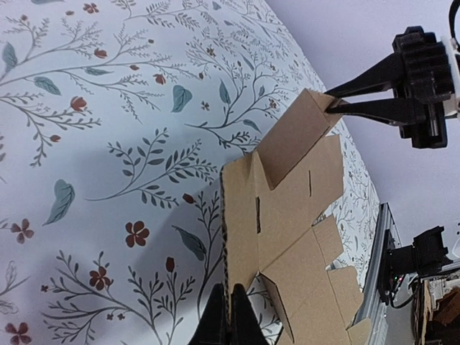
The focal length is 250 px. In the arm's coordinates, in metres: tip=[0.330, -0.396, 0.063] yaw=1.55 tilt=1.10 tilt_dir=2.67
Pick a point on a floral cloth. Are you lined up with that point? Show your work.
Floral cloth: at (130, 97)
Spot straight below the gripper: (161, 290)
Error right in the picture ≈ -0.046 m
Error up in the picture ≈ 0.130 m
Picture right, in the arm's axes = (cos(yaw), sin(yaw)) = (cos(1.55), sin(1.55)) = (0.021, 1.000)
Picture up, in the arm's axes = (-sin(yaw), cos(yaw)) = (-1.000, 0.021)
Move = error right × picture right + error up × picture up = -0.046 × (0.021, 1.000) + 0.130 × (-1.000, 0.021) = (-0.131, -0.043) m
Target = tip + move = (0.330, -0.396) + (-0.131, -0.043) = (0.199, -0.439) m
Distance to move = √((-0.131)² + (-0.043)²) = 0.138 m
Lined up (within 0.02 m)? 0.138 ≥ 0.02, so no
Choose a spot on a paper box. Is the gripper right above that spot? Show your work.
Paper box: at (277, 188)
Spot straight below the gripper: (161, 290)
Error right in the picture ≈ 0.097 m
Error up in the picture ≈ 0.092 m
Picture right, in the arm's axes = (cos(yaw), sin(yaw)) = (cos(1.55), sin(1.55)) = (0.021, 1.000)
Picture up, in the arm's axes = (-sin(yaw), cos(yaw)) = (-1.000, 0.021)
Move = error right × picture right + error up × picture up = 0.097 × (0.021, 1.000) + 0.092 × (-1.000, 0.021) = (-0.090, 0.099) m
Target = tip + move = (0.330, -0.396) + (-0.090, 0.099) = (0.240, -0.297) m
Distance to move = √((-0.090)² + 0.099²) = 0.134 m
Lined up (within 0.02 m)? 0.134 ≥ 0.02, so no
